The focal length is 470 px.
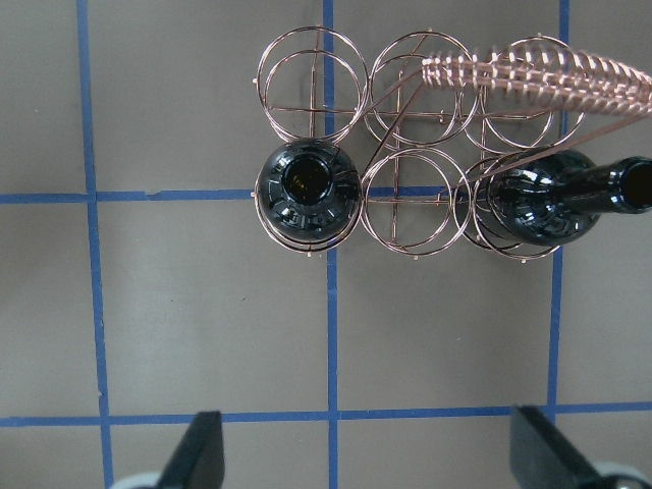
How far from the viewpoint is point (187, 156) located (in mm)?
476

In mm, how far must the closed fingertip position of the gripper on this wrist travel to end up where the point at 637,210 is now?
181

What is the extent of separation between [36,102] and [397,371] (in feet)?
1.512

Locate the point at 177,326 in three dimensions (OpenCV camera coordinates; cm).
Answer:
(-16.2, 8.9, 49.4)

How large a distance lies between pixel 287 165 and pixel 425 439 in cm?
39.8

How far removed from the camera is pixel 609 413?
514 mm

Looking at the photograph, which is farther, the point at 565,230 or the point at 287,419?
the point at 287,419

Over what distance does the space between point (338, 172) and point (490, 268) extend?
0.255 meters

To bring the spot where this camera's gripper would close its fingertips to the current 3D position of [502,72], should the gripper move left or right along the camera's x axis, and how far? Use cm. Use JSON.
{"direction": "right", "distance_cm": 4.8}

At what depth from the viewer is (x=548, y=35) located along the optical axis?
0.472 m

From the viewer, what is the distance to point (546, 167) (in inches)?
12.53

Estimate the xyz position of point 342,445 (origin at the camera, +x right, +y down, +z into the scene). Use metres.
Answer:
(0.012, 0.222, 0.511)

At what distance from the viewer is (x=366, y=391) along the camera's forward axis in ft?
1.659

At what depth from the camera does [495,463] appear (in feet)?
1.696

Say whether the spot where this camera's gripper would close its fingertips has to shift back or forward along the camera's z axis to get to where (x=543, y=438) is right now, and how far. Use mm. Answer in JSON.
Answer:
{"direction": "back", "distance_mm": 37}

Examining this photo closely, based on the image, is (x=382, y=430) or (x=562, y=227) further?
(x=382, y=430)

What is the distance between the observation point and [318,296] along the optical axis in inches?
19.45

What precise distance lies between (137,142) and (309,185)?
314mm

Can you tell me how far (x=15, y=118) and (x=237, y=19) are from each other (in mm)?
243

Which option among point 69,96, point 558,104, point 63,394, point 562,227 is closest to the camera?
point 558,104

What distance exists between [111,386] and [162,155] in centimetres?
25.1

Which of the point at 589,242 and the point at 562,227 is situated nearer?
the point at 562,227

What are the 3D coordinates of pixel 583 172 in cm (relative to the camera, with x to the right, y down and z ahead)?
(14.8, -4.0, 27.6)

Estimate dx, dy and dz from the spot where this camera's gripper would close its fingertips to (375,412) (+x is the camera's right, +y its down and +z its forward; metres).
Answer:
(0.036, 0.124, 0.349)

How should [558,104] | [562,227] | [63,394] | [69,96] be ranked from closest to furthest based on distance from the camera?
[558,104] → [562,227] → [69,96] → [63,394]

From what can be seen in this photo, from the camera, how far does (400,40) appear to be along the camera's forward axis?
1.284 feet

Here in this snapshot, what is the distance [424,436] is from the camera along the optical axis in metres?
0.512
